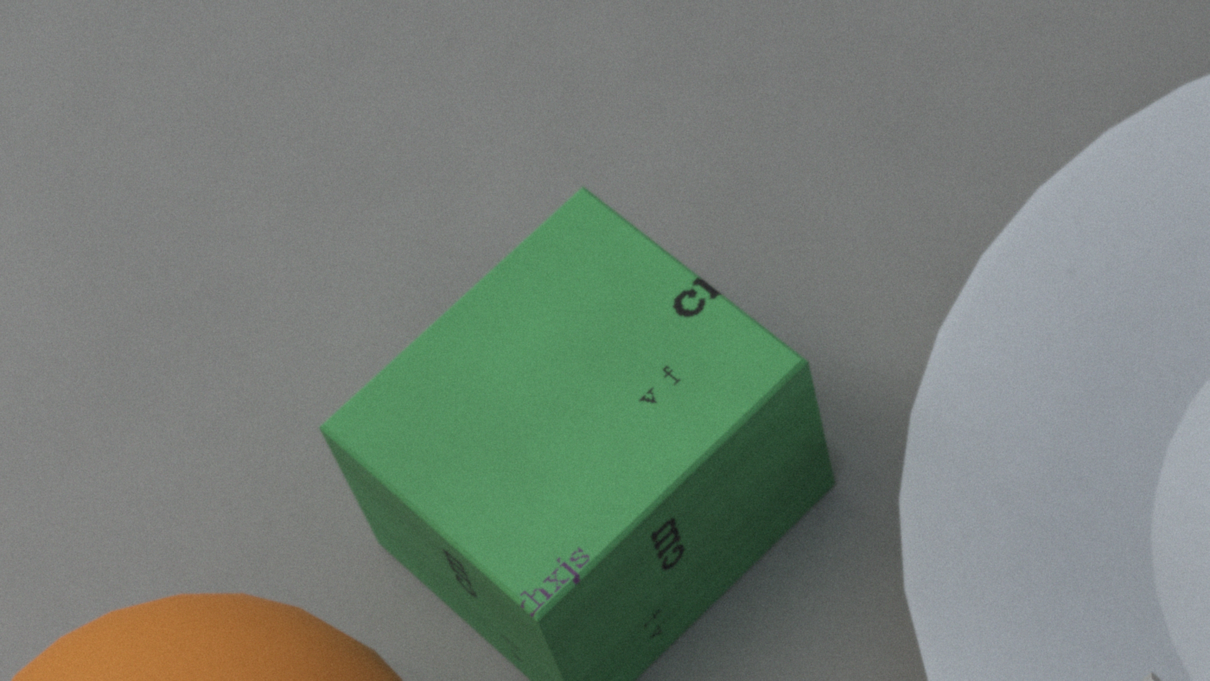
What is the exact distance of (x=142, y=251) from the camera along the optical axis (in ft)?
1.90

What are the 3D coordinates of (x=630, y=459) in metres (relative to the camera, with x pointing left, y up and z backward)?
(-0.004, -0.019, -0.487)

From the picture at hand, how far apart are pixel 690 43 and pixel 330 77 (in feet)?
0.24

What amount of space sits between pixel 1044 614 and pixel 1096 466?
0.102ft

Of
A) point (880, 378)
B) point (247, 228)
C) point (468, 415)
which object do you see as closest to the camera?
point (468, 415)

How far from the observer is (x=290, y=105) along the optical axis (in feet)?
1.94

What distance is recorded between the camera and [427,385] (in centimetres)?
50.1

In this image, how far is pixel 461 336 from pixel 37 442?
10.3 cm

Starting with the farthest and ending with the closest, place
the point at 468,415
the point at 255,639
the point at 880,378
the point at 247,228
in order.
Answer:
1. the point at 247,228
2. the point at 880,378
3. the point at 468,415
4. the point at 255,639

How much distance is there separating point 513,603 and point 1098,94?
161 mm

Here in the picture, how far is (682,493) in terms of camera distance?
19.15 inches

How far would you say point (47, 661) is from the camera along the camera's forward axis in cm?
46.1

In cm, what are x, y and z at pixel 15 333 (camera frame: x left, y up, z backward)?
(11.3, 0.1, -57.6)

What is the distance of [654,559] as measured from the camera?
0.49 m

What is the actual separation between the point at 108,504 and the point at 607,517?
11.6 centimetres

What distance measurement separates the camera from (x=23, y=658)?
539 mm

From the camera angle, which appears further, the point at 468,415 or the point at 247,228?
the point at 247,228

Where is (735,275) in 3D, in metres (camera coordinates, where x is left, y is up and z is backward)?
(-0.024, 0.012, -0.555)

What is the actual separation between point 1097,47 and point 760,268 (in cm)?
7.8

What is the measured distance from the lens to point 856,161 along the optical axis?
1.848 ft

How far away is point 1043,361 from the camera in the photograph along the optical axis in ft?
1.70

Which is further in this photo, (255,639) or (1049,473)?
(1049,473)
